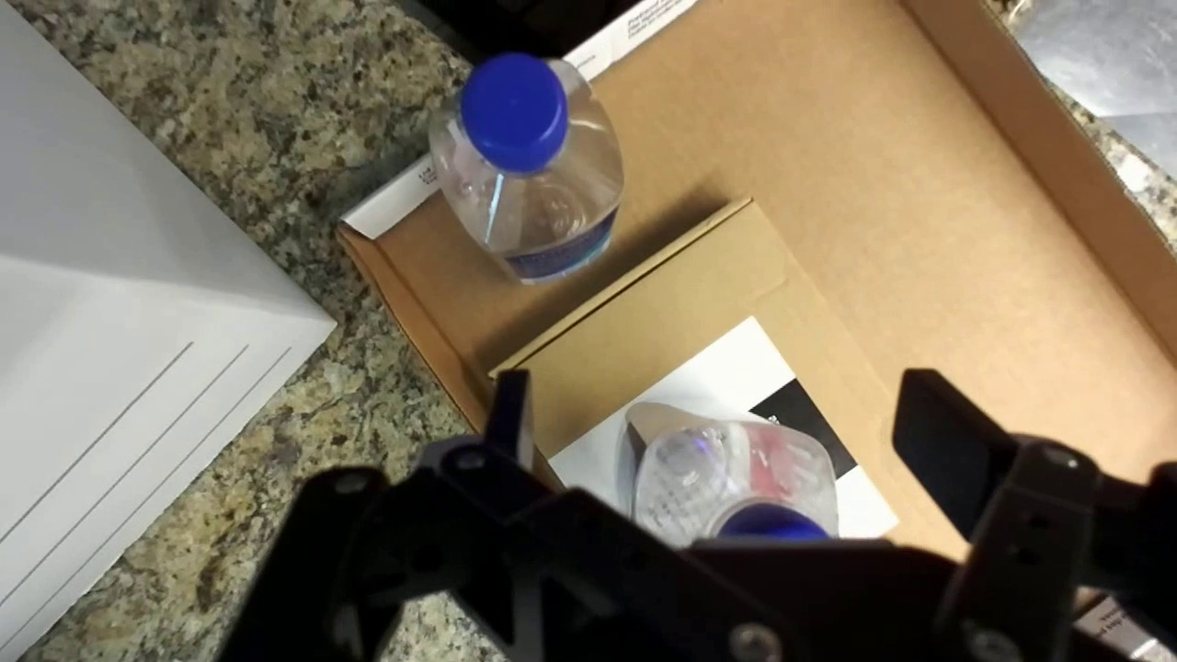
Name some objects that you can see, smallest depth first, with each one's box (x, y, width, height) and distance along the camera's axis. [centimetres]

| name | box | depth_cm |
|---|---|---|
| clear plastic bottle | [429, 53, 194, 230] | 19.2 |
| white box | [0, 3, 335, 659] | 21.6 |
| small cardboard box | [492, 200, 404, 337] | 34.0 |
| white box | [341, 0, 356, 238] | 34.2 |
| open cardboard box | [340, 0, 837, 556] | 37.0 |

